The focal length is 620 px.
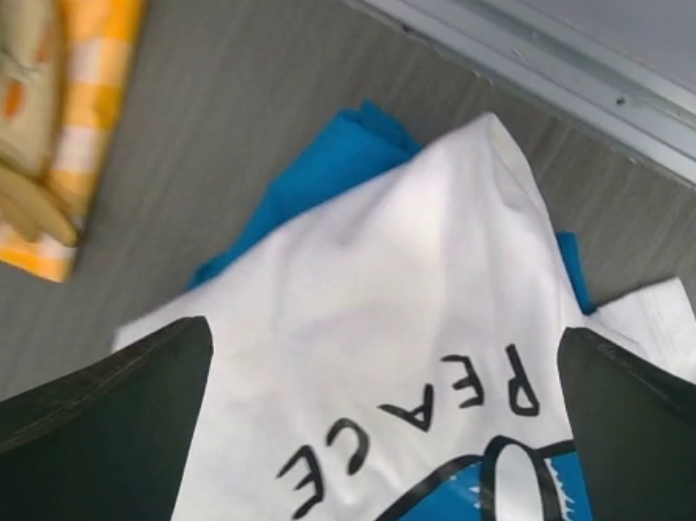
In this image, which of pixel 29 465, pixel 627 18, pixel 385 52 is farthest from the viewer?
pixel 385 52

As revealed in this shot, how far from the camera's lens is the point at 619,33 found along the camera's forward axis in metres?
0.278

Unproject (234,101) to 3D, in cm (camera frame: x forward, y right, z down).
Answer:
(35.5, -6.4, -9.0)

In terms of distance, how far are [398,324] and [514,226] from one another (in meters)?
0.065

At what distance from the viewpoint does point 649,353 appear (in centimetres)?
29.2

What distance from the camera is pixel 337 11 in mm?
339

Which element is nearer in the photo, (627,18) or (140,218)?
(627,18)

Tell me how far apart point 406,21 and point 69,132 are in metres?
0.197

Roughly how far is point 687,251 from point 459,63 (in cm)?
15.1

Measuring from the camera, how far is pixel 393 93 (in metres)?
0.331

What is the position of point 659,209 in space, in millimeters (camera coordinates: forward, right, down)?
(295, 155, -25)

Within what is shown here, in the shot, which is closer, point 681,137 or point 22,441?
point 22,441

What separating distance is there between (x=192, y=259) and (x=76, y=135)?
0.094 m

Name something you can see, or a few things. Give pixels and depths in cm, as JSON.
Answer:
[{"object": "blue t-shirt", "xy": [343, 163], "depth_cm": 28.6}]

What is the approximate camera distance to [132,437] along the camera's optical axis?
11.1cm

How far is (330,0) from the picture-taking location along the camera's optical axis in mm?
339

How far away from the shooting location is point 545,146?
31.0cm

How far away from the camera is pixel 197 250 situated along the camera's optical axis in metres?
0.363
